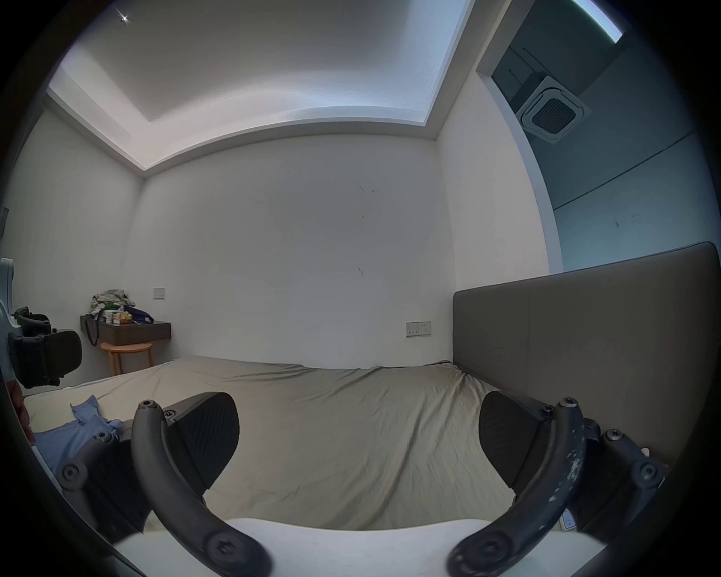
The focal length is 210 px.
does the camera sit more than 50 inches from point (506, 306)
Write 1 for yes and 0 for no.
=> 0
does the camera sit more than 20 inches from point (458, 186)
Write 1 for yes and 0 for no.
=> 1
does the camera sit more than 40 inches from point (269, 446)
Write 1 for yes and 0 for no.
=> 0
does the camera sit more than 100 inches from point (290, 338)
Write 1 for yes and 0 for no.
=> 0
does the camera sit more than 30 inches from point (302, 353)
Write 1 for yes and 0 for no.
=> 1
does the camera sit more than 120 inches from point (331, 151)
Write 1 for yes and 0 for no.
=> 0
